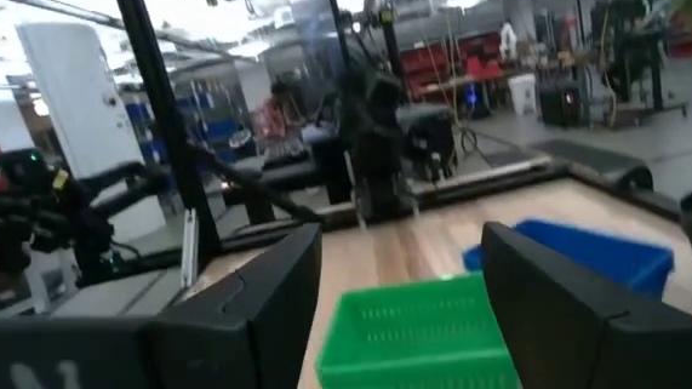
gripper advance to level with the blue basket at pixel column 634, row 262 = 211 millimetres
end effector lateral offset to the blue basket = 239 millimetres to the right
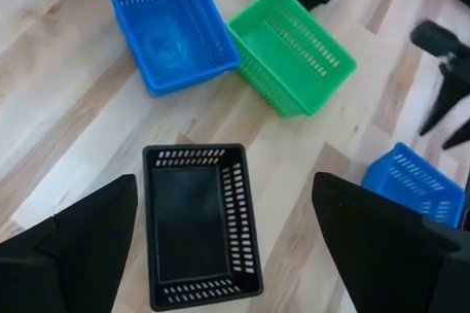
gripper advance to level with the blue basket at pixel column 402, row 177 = 313 millimetres
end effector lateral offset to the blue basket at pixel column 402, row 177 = 277 millimetres to the right
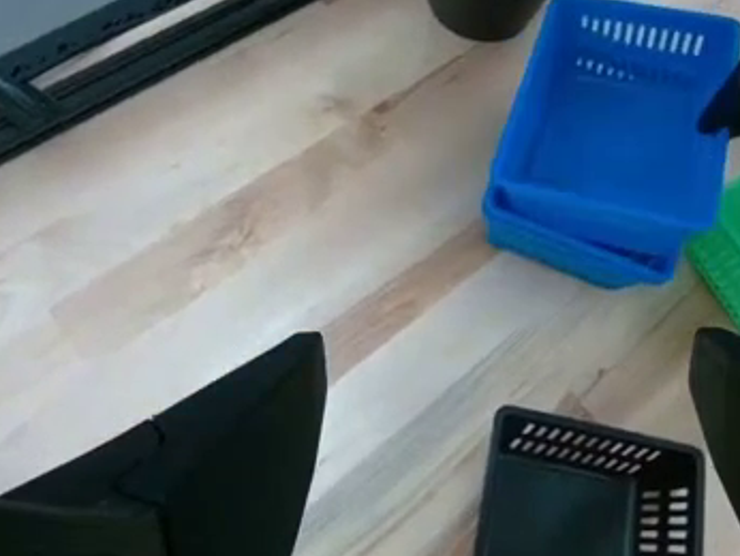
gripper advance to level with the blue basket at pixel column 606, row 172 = 356 millimetres
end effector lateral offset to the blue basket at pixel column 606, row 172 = 96 millimetres to the right
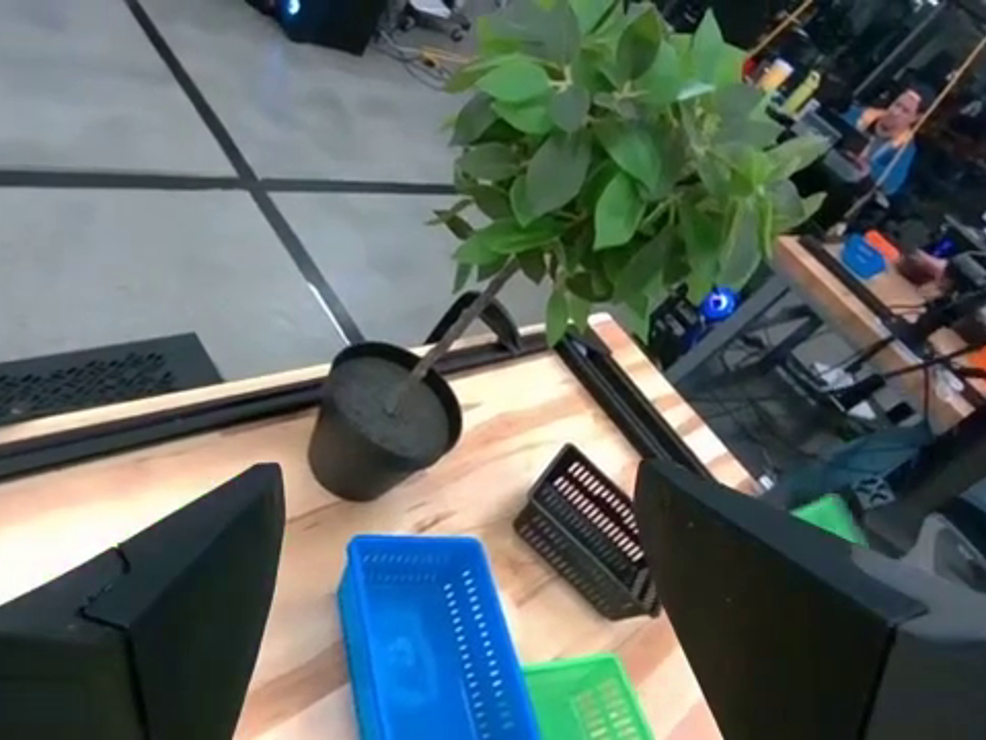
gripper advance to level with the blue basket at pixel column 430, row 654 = 306 millimetres
